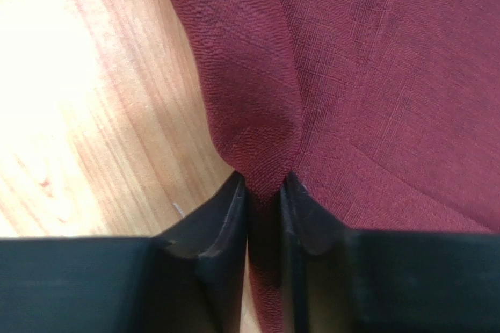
pointing line of jaws within 1 in of the maroon fabric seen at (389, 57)
Yes or no? -> no
From the fingertips, how far forward (along the gripper axis) is the maroon fabric (inches)? Digits only. -> 2.3
